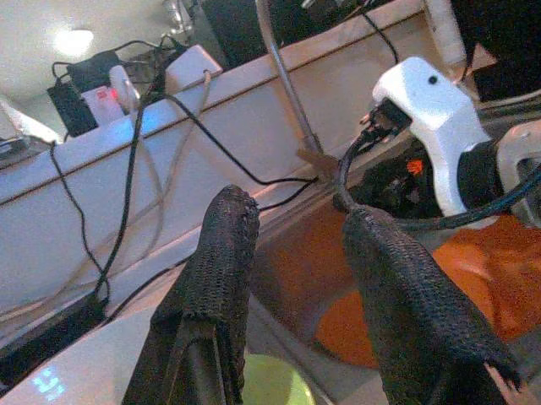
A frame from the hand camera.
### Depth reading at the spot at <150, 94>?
about 0.517 m

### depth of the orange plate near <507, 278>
about 0.409 m

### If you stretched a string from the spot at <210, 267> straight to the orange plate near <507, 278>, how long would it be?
about 0.458 m

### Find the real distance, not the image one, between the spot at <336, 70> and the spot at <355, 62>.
about 0.047 m

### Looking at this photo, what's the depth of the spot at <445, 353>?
about 0.057 m

